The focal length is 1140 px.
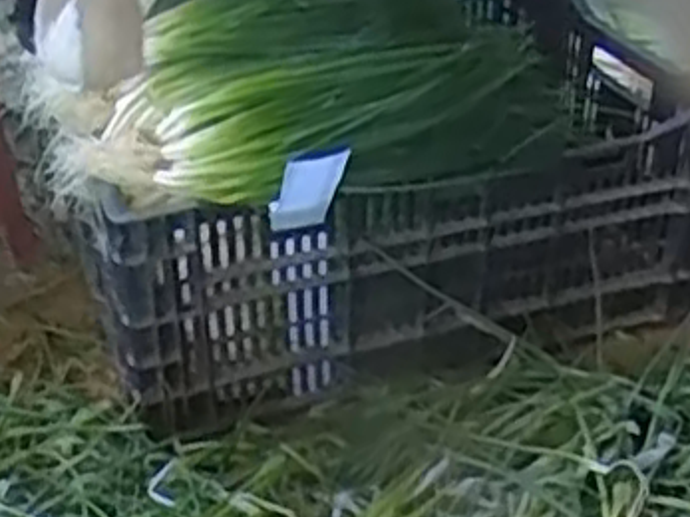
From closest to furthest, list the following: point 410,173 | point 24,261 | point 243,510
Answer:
point 243,510 < point 410,173 < point 24,261

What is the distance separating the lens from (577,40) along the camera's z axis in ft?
4.171

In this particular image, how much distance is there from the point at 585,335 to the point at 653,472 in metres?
0.289

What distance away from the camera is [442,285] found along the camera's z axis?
3.413ft

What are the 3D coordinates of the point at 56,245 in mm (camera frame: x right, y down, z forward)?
(-329, -15, 1285)

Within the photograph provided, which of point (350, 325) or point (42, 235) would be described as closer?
point (350, 325)

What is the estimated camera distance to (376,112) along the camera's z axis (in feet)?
3.173

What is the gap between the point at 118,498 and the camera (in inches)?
35.41

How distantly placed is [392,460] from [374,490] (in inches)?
1.38

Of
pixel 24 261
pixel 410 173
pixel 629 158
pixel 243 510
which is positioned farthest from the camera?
pixel 24 261

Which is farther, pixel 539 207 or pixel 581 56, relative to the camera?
pixel 581 56

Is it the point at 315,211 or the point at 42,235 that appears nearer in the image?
the point at 315,211

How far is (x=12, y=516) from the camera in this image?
33.57 inches

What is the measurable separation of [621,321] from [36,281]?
0.616 metres

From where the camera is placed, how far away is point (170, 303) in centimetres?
92.9

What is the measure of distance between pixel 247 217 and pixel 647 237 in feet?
1.368

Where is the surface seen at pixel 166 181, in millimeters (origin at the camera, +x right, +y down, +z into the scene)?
(-147, -63, 933)

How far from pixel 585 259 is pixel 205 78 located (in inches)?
16.41

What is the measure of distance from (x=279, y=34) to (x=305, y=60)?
0.038 meters

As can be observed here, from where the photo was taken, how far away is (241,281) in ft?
3.137

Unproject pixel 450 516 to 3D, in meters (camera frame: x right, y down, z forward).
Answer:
(0.077, 0.188, 0.835)

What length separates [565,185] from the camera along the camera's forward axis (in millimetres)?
1030

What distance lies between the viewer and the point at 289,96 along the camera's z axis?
985 millimetres
